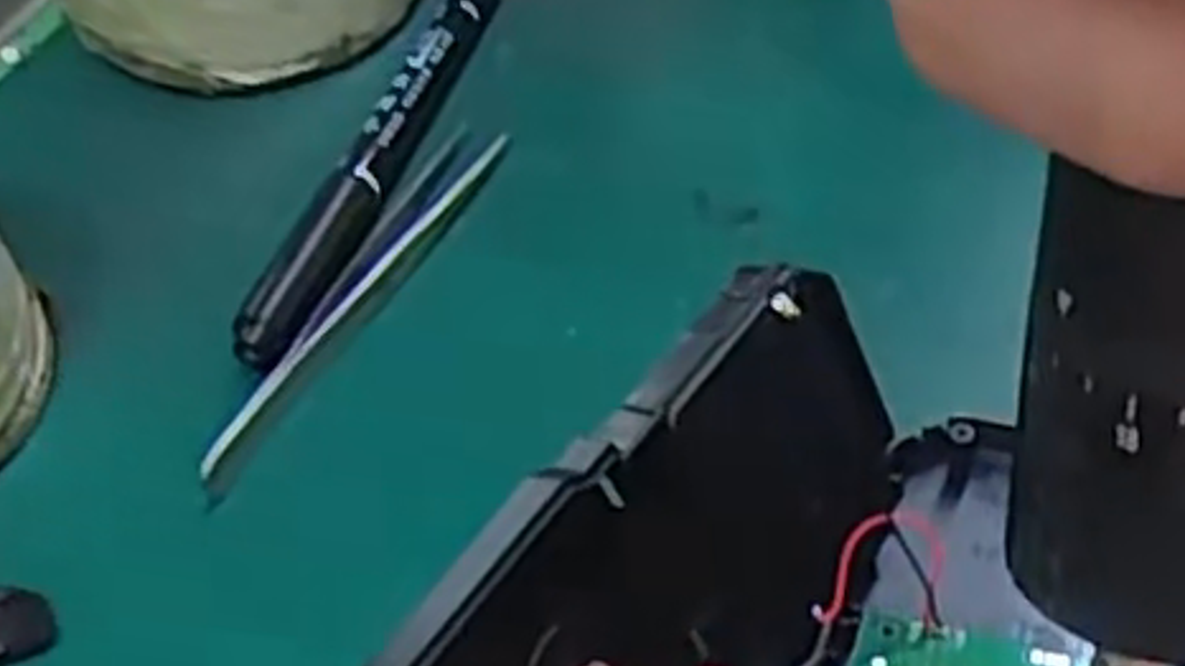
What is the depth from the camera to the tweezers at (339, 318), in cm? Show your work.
Opposite edges: (492, 139), (211, 499)
True size across the view ~ 9.0 cm
Size in the image = sqrt((492 - 211)**2 + (499 - 139)**2) = 457 px
Focal length ~ 1570 px
Depth = focal length * true size / size in the image = 1570 * 9.0 / 457 = 30.9 cm
